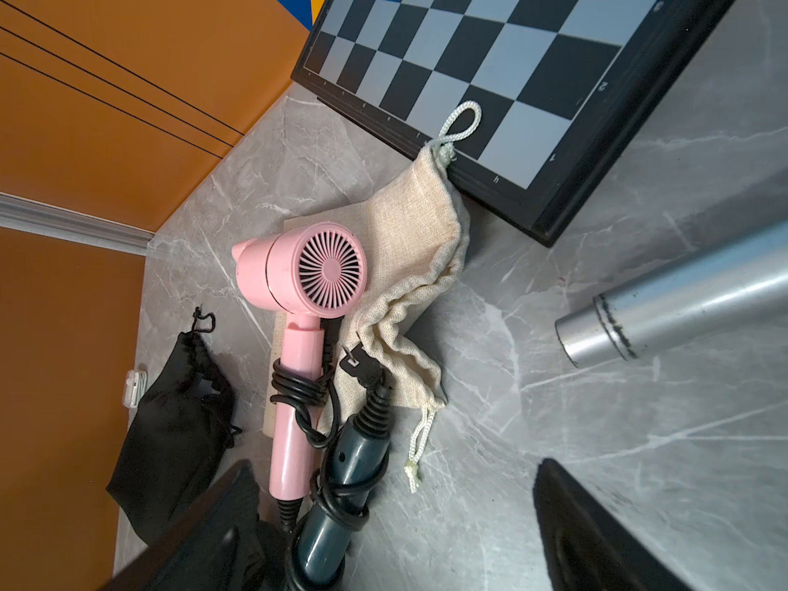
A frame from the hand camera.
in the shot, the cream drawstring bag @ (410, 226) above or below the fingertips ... above
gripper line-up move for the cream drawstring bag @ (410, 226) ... right by 9 mm / up by 20 mm
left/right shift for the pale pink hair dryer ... left by 67 mm
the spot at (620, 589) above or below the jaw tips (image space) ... below
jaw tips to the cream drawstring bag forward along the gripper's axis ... 165 mm
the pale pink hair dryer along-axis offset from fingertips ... 150 mm
